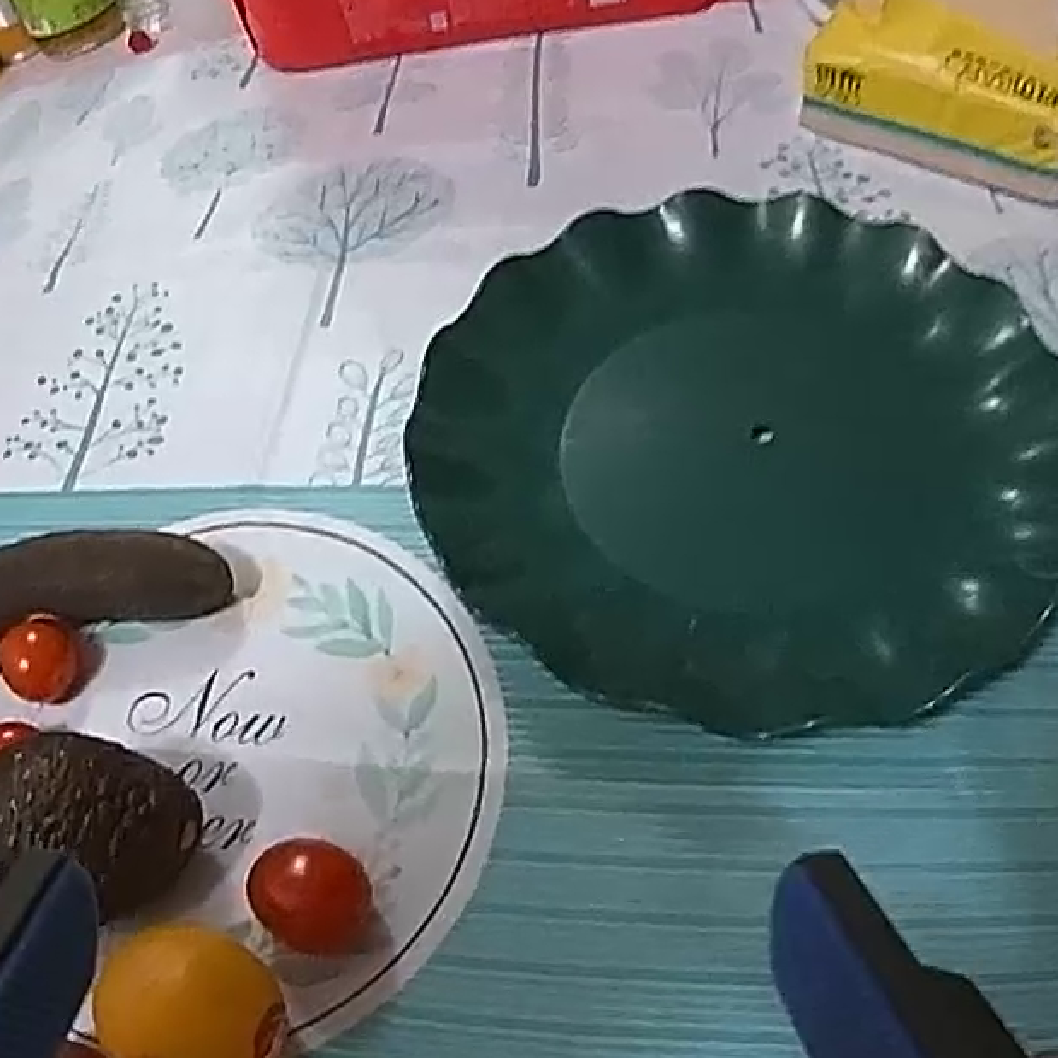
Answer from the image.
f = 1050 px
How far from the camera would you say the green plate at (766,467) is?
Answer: The estimated depth of the green plate at (766,467) from the camera is 346 millimetres.
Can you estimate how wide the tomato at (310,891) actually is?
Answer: A grasp on the tomato at (310,891) requires a jaw opening of about 36 millimetres.
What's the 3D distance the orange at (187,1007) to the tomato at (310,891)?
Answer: The distance separating the orange at (187,1007) and the tomato at (310,891) is roughly 50 millimetres.
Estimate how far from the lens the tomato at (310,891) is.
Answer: The depth of the tomato at (310,891) is 279 millimetres.
